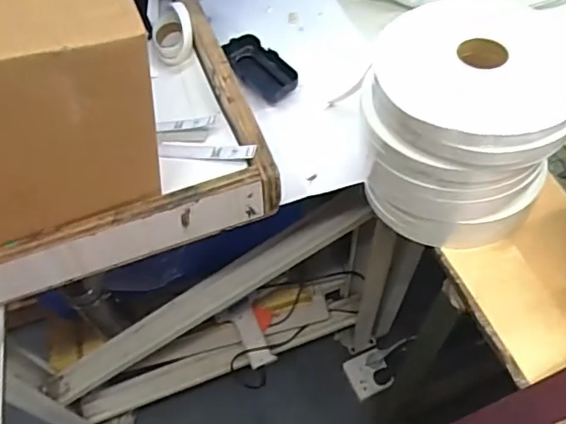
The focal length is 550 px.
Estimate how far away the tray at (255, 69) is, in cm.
66.4
